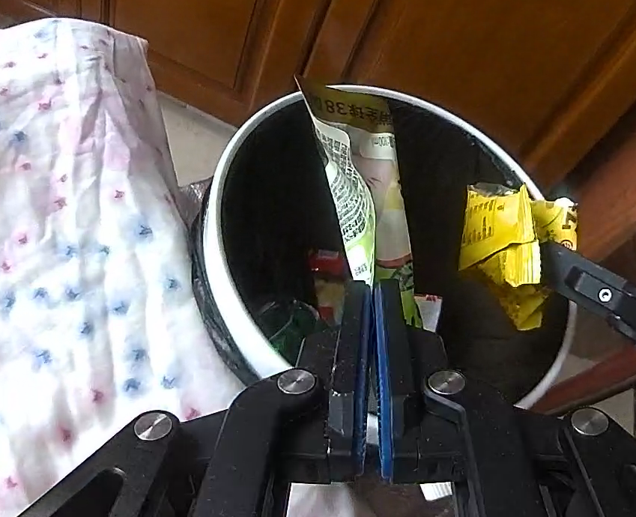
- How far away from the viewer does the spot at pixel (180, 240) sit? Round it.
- 21 cm
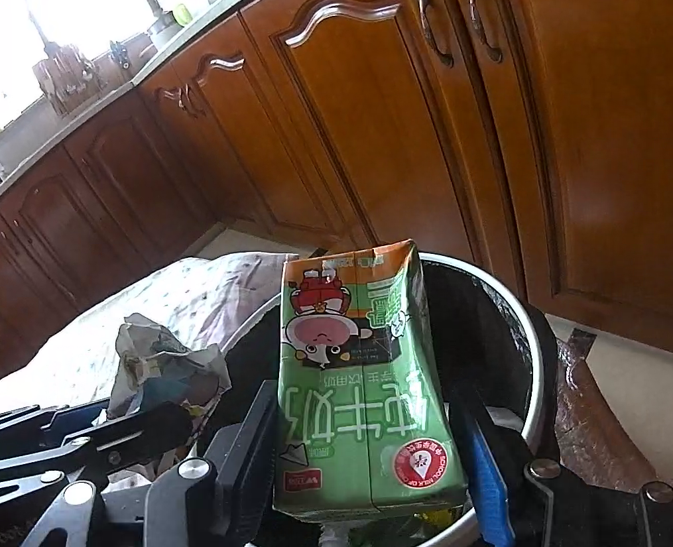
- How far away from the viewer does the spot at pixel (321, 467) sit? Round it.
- 9 cm
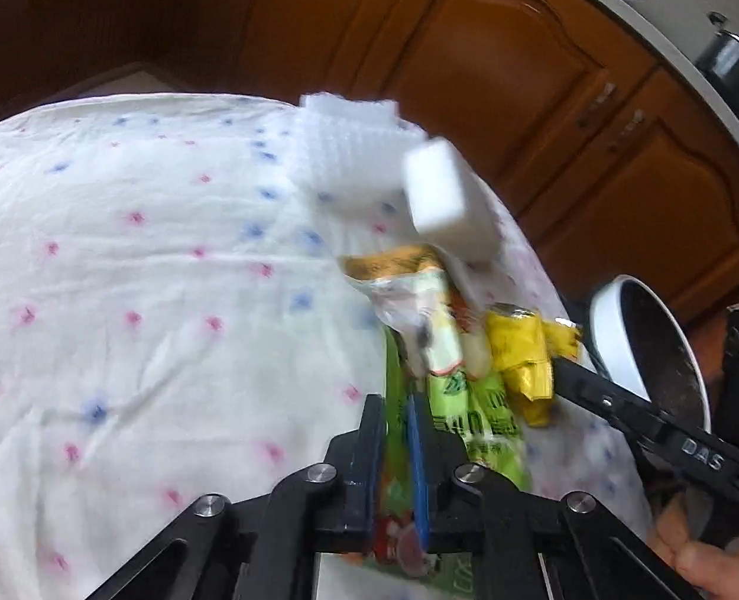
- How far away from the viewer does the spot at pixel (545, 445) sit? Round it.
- 18 cm
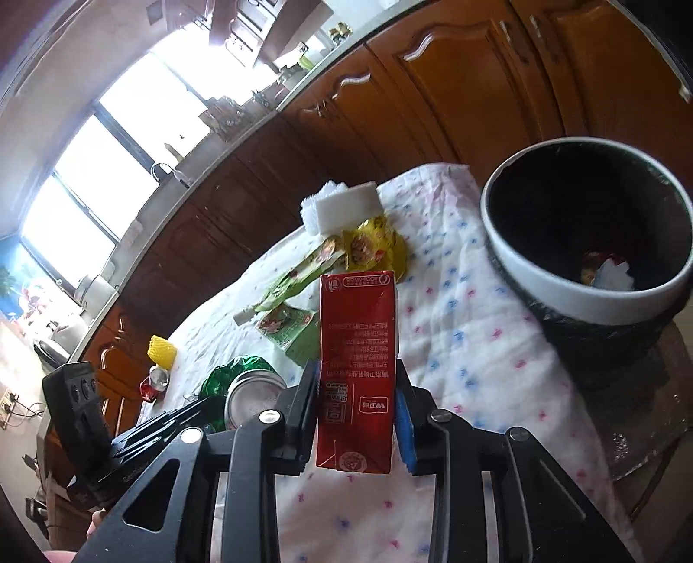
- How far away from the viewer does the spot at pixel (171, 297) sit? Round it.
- 129 cm
